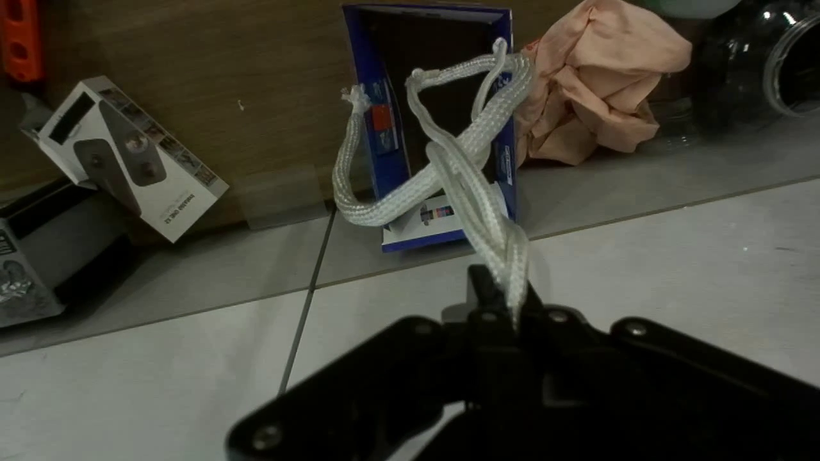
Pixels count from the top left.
1. Where along the depth axis is the box located at (112, 149), counting from the camera?
A. 67.2 cm
B. 32.6 cm
A.
2. Grasp planning: width of the box located at (112, 149)?
A. 7.1 cm
B. 12.5 cm
B.
3. How far from the camera would you say the peach cloth is?
A. 113.9 cm
B. 60.4 cm
B.
